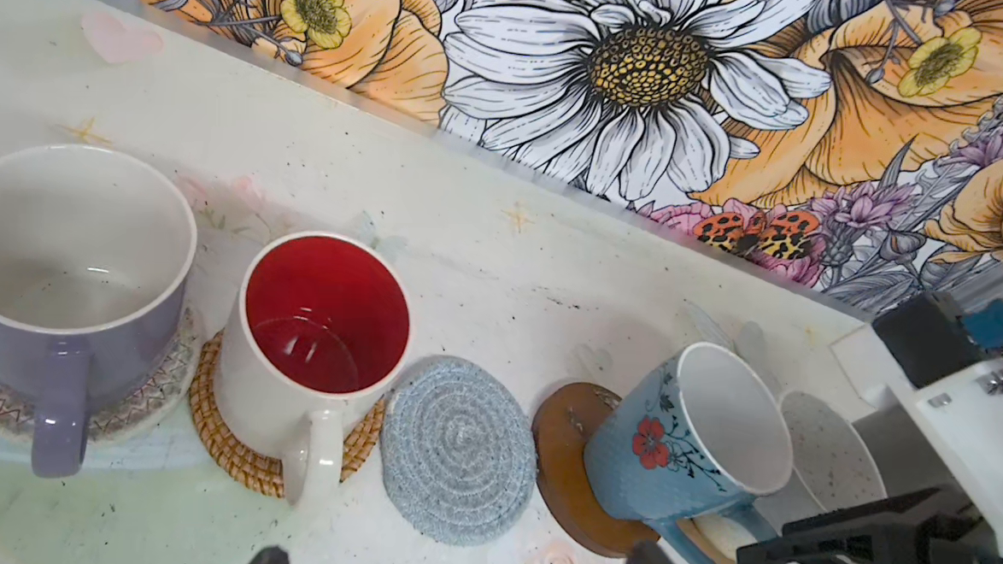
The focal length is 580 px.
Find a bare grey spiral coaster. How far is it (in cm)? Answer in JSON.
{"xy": [457, 460], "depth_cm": 35.0}
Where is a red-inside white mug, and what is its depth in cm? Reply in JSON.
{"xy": [322, 327], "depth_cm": 34.1}
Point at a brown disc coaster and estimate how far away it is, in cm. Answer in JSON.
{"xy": [568, 460], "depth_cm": 38.2}
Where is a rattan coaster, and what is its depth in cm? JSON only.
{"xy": [231, 460], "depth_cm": 29.2}
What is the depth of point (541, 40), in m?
0.499
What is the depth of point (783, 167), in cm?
59.8
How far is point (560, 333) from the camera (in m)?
0.462
